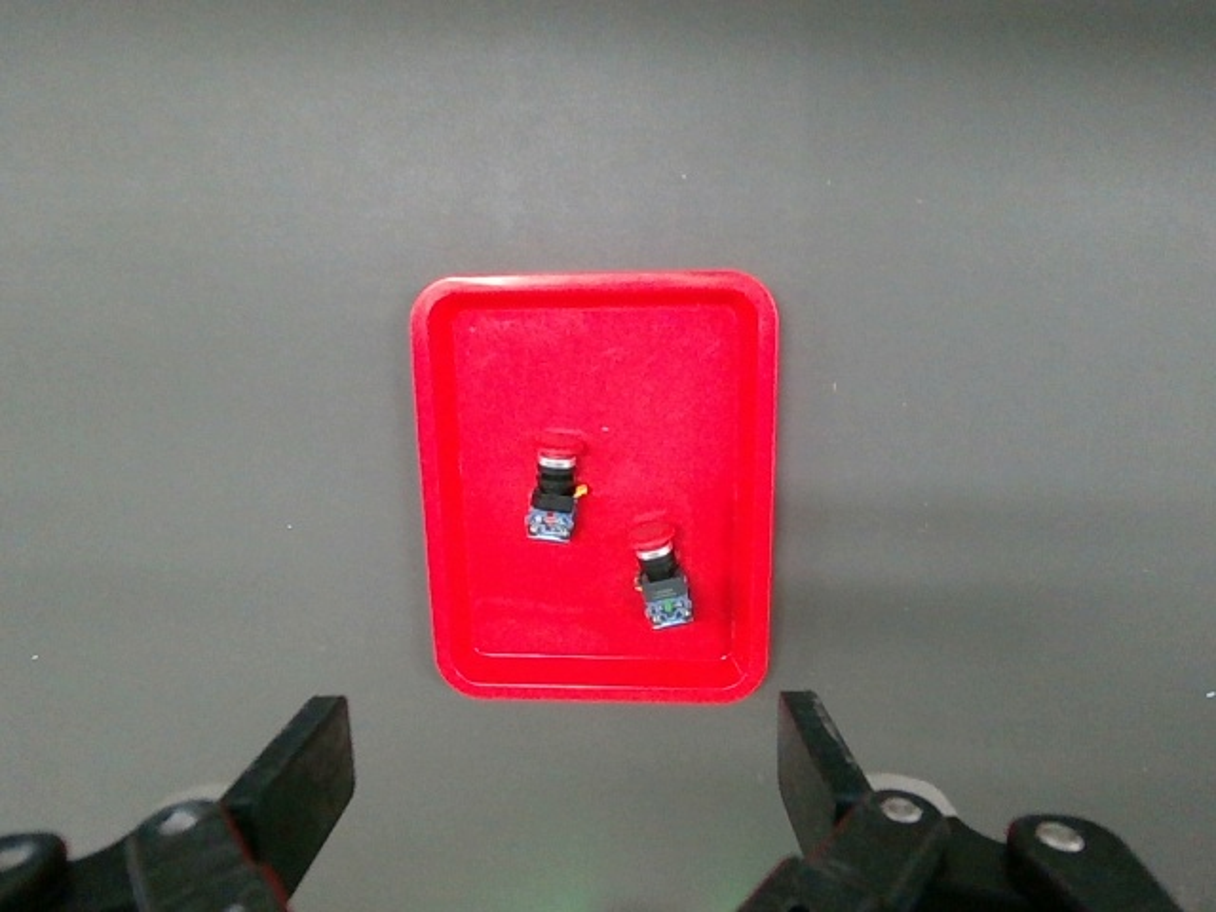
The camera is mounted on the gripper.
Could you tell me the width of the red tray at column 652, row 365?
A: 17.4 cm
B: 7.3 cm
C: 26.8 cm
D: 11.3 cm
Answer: C
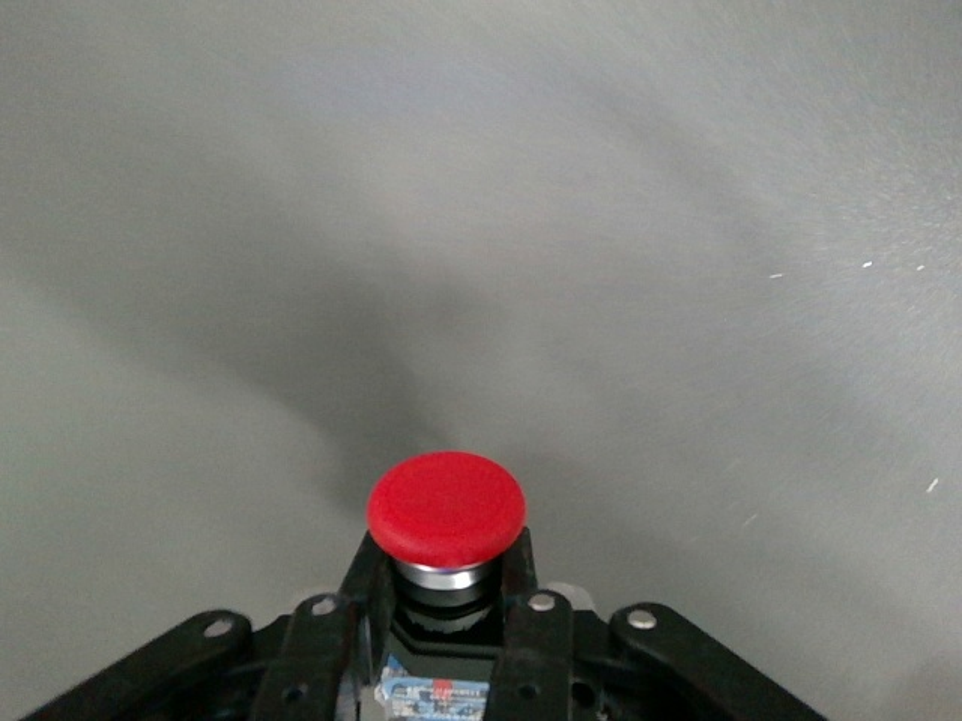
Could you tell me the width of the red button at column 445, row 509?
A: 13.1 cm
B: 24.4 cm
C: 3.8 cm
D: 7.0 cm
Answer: C
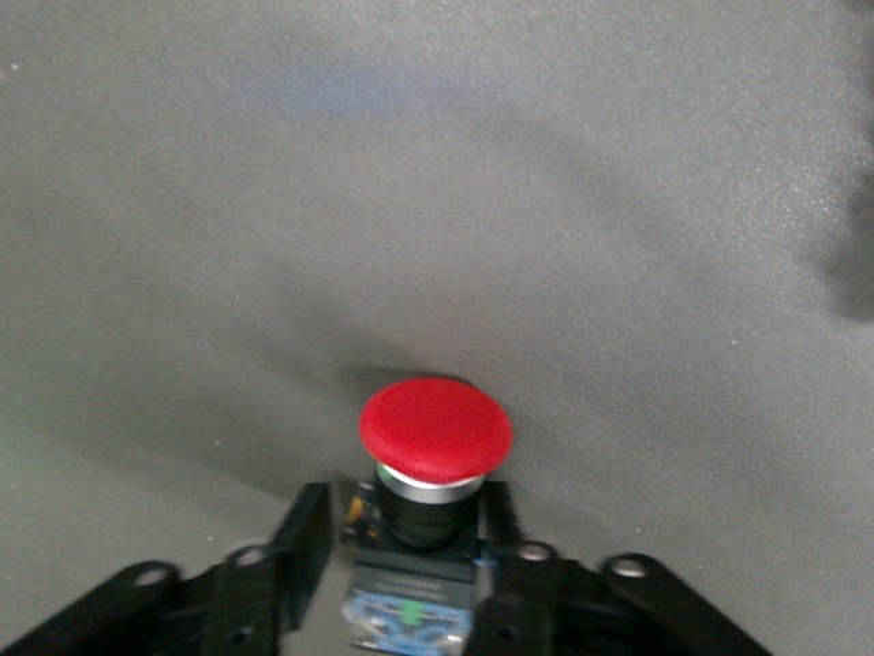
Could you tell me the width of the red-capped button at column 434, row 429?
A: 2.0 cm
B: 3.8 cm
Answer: B
